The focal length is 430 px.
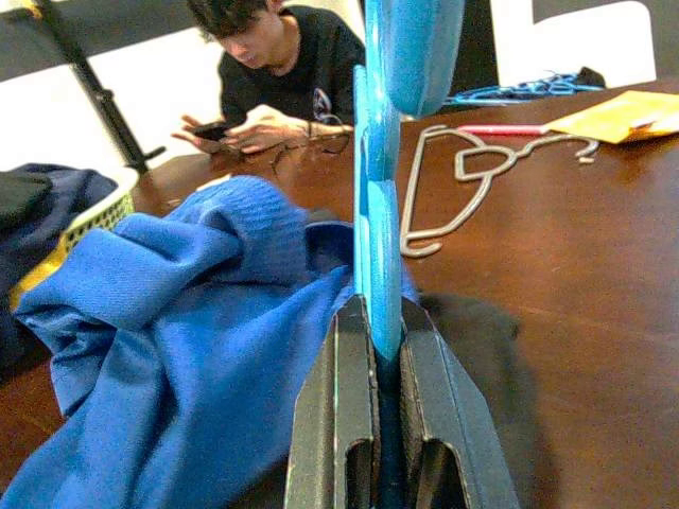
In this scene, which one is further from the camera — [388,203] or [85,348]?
[85,348]

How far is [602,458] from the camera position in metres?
0.17

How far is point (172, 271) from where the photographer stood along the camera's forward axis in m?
0.18

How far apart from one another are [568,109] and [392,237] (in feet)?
1.72

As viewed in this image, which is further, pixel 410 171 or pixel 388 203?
pixel 410 171

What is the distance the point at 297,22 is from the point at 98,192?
0.65 meters

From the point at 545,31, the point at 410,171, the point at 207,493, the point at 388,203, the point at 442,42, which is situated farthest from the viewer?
the point at 545,31

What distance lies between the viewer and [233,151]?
893 millimetres

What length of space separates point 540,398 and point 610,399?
0.093ft

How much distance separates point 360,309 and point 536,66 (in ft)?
3.30

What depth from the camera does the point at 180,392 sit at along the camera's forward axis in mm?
155

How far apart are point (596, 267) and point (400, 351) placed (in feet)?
0.77

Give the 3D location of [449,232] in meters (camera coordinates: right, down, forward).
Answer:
(0.094, -0.015, 0.363)

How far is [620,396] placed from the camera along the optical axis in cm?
19.2

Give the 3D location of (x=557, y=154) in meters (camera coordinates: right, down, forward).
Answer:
(0.214, -0.093, 0.420)

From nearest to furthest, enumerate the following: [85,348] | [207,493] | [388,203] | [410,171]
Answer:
1. [388,203]
2. [207,493]
3. [85,348]
4. [410,171]

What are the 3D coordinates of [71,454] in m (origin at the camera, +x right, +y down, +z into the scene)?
(-0.107, 0.082, 0.175)

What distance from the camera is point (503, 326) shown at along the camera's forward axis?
24.1cm

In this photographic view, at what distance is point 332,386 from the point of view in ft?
0.25

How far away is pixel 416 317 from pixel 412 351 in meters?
0.01

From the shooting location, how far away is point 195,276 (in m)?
0.18

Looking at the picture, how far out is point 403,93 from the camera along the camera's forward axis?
0.07m

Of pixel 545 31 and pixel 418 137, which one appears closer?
pixel 418 137
